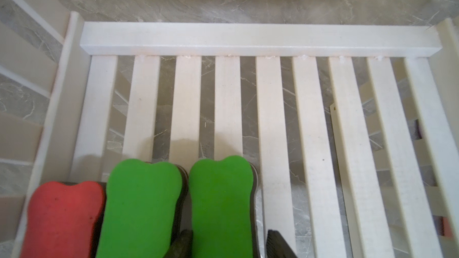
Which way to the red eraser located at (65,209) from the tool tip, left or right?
left
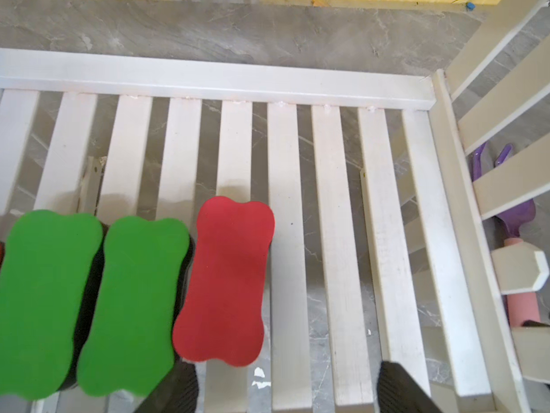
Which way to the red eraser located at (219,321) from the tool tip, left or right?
left
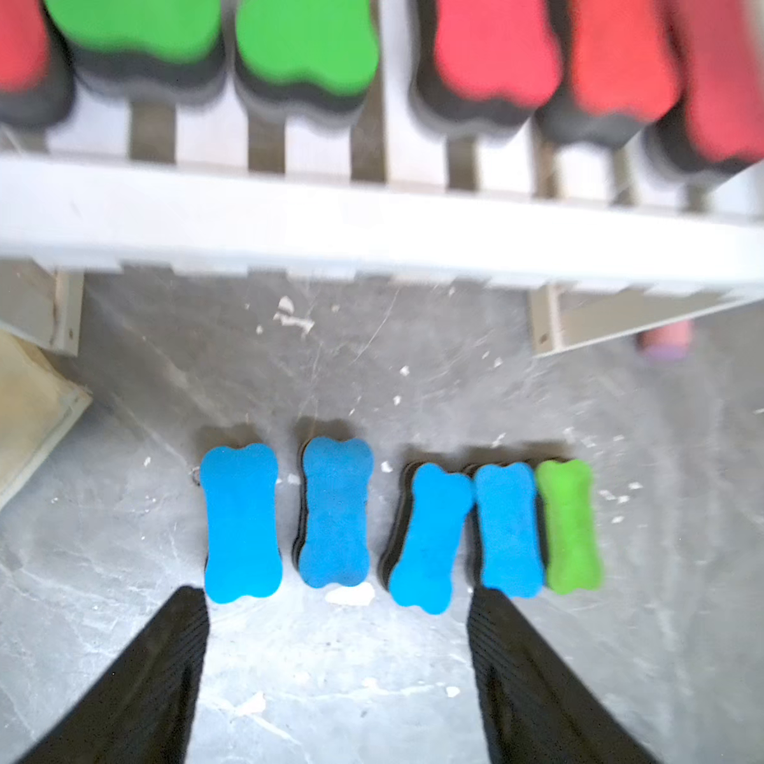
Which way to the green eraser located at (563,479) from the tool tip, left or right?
right
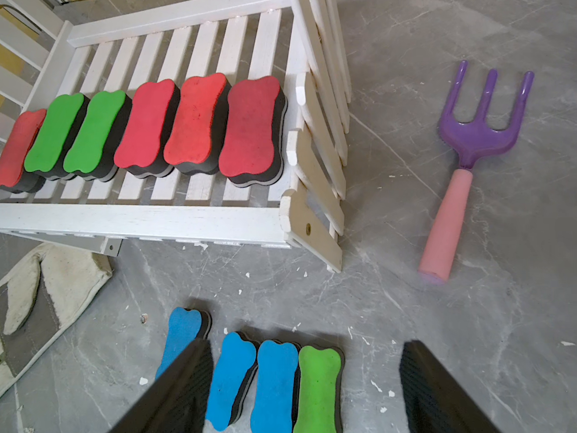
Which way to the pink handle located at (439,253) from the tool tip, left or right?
right
